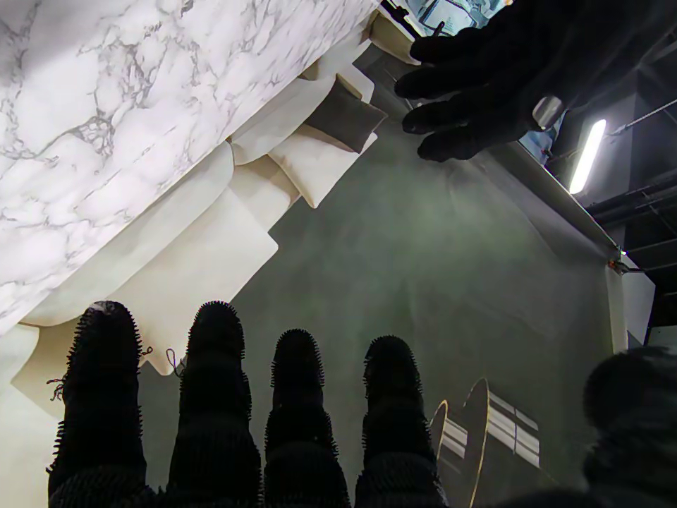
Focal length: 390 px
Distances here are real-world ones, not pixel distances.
Determine the distance from point x=641, y=307 to point x=63, y=247. Answer: 291.8 cm
Quick one: point x=525, y=224 or point x=635, y=238, which is farther out from the camera? Answer: point x=635, y=238
Camera-to-point x=63, y=247 range? Answer: 31.9 cm
what is distance of point x=185, y=255 to the camera Answer: 61.2 cm
Camera-to-point x=258, y=27 range? Answer: 34.8 cm
Any idea how far point x=185, y=255 is from point x=130, y=168? Answer: 30.6 cm
